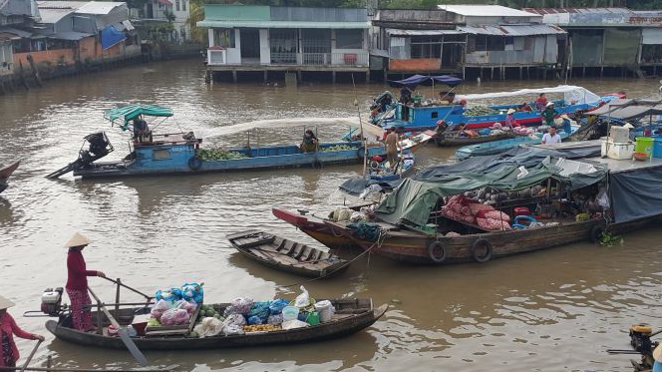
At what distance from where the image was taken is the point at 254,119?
3078 centimetres

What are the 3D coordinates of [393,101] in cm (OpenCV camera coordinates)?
(240, -325, 2750)

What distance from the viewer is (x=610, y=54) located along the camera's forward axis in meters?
44.0

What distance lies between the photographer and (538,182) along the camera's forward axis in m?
13.5

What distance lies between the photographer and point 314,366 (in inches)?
394

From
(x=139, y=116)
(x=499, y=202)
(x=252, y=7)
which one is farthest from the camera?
(x=252, y=7)

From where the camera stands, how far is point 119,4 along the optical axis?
53.4m

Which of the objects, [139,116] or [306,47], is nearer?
[139,116]

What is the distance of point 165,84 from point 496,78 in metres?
19.7

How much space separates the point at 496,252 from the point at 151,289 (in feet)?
20.7

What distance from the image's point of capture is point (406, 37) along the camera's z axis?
132 feet

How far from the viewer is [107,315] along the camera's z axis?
33.7 ft

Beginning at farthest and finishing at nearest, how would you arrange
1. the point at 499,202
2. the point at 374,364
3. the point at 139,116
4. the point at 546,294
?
the point at 139,116, the point at 499,202, the point at 546,294, the point at 374,364

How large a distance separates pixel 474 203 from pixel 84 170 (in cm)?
1180

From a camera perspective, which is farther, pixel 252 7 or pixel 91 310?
pixel 252 7

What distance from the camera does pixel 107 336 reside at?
10.3m

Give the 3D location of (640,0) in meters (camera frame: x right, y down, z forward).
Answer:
(23.79, -14.27, 53.93)

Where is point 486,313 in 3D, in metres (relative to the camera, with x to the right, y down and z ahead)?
(2.51, 2.07, 11.41)

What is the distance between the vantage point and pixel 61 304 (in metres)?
11.3

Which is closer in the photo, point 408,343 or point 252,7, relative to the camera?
point 408,343

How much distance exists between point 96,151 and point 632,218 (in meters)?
14.3

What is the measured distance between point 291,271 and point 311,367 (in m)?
3.22

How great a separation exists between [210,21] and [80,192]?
23303mm
